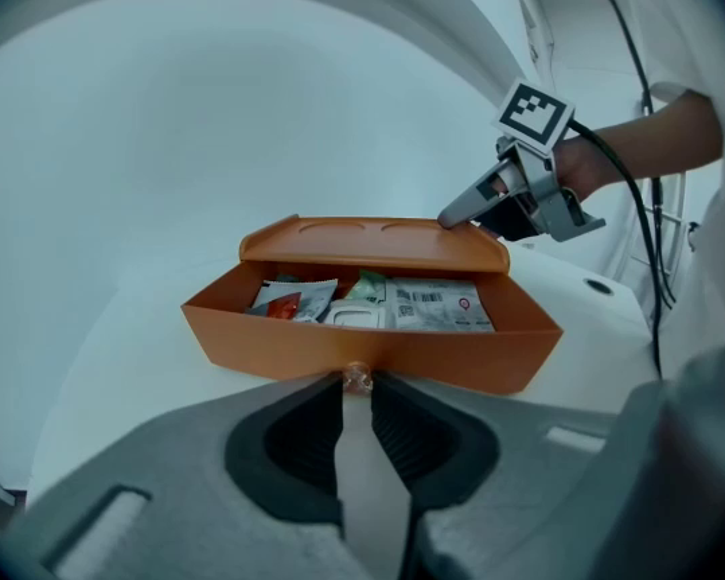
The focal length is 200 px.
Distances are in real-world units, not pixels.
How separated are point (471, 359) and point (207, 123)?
0.46 m

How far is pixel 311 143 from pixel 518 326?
1.468ft

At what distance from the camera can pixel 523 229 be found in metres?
0.20

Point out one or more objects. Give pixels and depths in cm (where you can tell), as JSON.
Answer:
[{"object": "small knob", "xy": [354, 374]}, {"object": "orange box", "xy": [371, 242], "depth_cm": 17.3}]

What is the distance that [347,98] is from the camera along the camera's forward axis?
0.33 metres

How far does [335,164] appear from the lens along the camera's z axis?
39.7 cm

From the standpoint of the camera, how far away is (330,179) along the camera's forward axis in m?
0.41

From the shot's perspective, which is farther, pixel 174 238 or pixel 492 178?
pixel 174 238

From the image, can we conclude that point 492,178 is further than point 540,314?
Yes

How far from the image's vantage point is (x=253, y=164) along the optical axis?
0.30 m

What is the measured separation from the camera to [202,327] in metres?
0.13

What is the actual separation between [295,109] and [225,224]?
0.26m

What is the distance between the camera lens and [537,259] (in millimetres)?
415

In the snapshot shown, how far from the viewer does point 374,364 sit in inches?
4.77

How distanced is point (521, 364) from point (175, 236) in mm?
488

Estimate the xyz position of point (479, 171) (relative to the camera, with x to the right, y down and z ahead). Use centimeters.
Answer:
(51.9, -51.5, 73.9)

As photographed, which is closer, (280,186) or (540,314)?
(540,314)

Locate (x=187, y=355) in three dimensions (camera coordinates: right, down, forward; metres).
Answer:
(-0.177, 0.070, 0.164)
